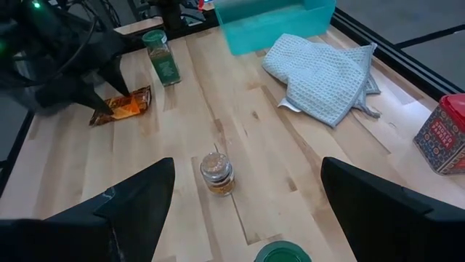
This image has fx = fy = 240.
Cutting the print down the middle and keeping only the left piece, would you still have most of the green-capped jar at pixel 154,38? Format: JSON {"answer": "yes"}
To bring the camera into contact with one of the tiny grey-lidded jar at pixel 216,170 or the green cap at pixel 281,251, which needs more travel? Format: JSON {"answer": "the tiny grey-lidded jar"}
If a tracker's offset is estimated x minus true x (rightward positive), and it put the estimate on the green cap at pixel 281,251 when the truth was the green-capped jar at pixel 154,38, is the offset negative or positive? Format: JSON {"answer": "positive"}
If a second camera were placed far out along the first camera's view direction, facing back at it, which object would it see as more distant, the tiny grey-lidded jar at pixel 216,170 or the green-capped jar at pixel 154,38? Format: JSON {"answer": "the tiny grey-lidded jar"}
